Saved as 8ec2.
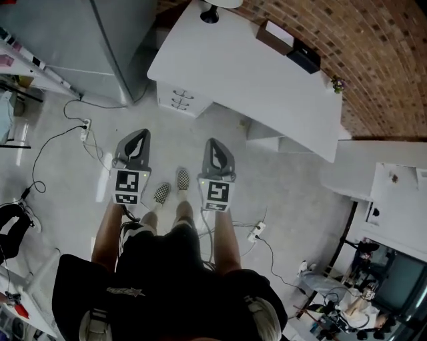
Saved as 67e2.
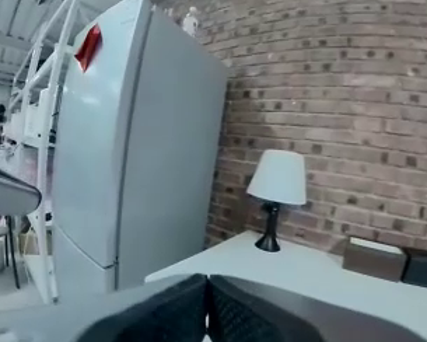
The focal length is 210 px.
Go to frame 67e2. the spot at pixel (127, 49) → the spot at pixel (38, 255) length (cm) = 155.0
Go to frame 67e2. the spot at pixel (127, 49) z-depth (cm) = 52.3
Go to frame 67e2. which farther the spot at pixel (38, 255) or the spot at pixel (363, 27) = spot at pixel (38, 255)
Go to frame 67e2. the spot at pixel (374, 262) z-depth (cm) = 57.8
